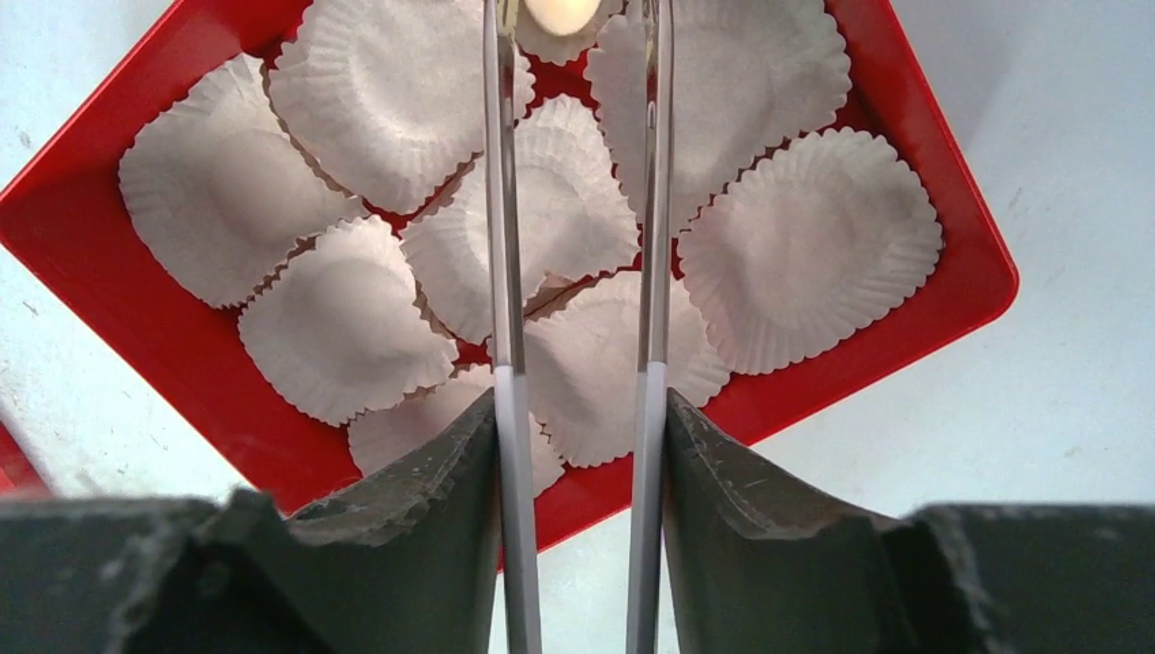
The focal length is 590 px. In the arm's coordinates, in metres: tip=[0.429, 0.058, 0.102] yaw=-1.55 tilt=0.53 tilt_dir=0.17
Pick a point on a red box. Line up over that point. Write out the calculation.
Red box: pixel (150, 342)
Where the gripper would land: (600, 307)
Gap right in the image: about -0.156 m
Gap up in the image: about -0.005 m
Image right, in the arm's axes = (cos(yaw), sin(yaw)) = (cos(-1.55), sin(-1.55)) = (0.021, -1.000)
Image up, in the arm's axes = (-sin(yaw), cos(yaw)) = (1.000, 0.021)
Move = gap right * image right + gap up * image up = -0.156 * (0.021, -1.000) + (-0.005) * (1.000, 0.021) = (-0.008, 0.156) m
New position = tip + move = (0.429, 0.058) + (-0.008, 0.156) = (0.421, 0.214) m
Distance to move = sqrt((-0.008)^2 + 0.156^2) = 0.156 m
Already lined up (within 0.02 m)? 0.156 >= 0.02, so no
